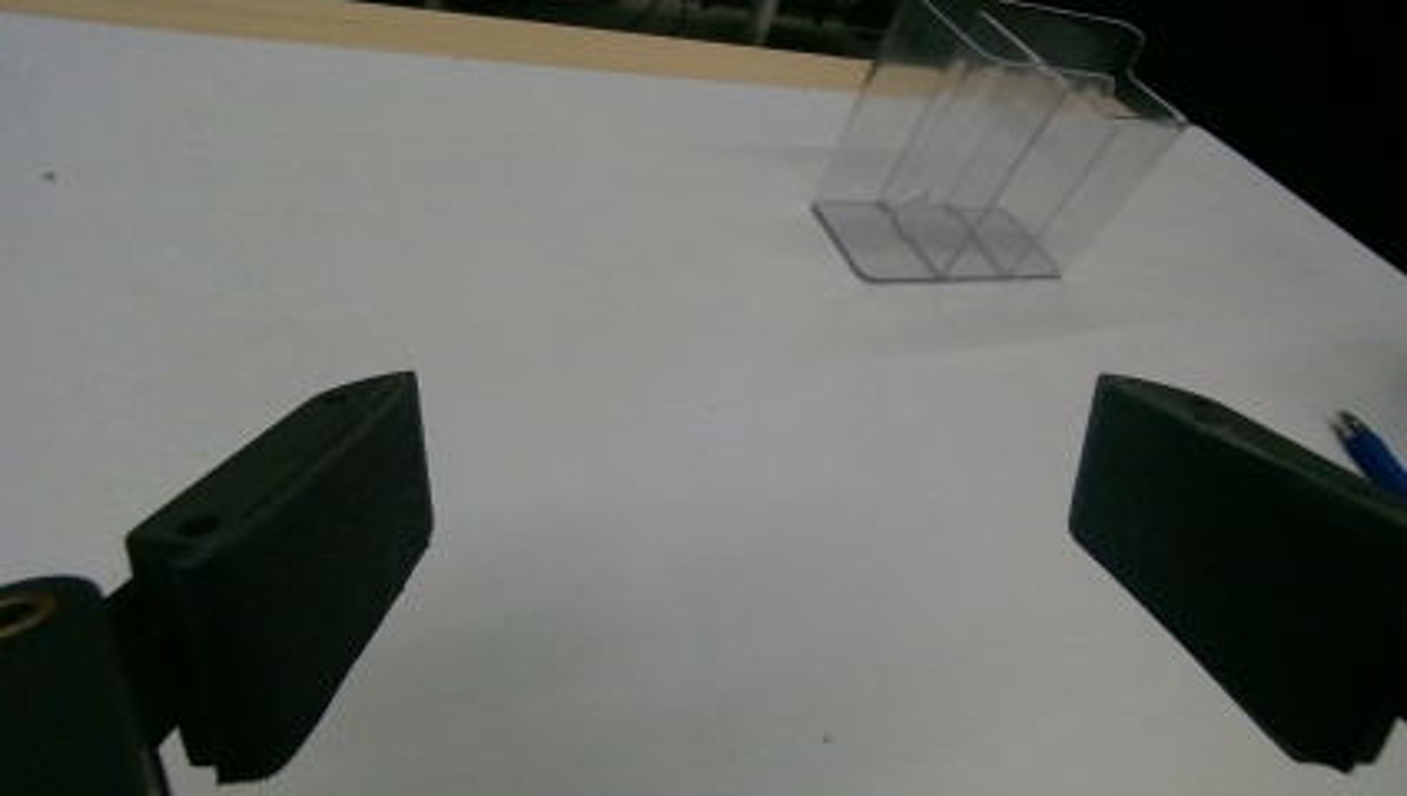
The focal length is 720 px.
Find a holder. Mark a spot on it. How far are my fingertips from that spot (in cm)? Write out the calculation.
Where the fingertips would meet: pixel (768, 411), depth ≈ 11.2 cm
Holder: pixel (990, 164), depth ≈ 27.7 cm
Ahead = object depth - fingertip depth = 27.7 - 11.2 = 16.5 cm
Right of the fingertips ≈ 10.1 cm
Down from the fingertips ≈ -9.2 cm
Straight-line distance = √(ahead² + right² + down²) = √(16.5² + 10.1² + (-9.2)²) = 21.4 cm
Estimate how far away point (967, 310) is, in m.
0.323
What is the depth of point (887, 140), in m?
0.295
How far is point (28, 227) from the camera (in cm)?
21.6
